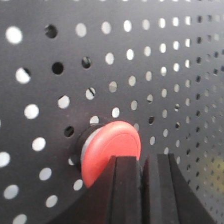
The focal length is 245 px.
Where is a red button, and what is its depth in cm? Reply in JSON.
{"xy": [110, 147], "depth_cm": 12.1}
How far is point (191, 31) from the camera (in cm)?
19.0
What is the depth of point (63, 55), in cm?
11.9
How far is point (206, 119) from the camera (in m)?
0.234
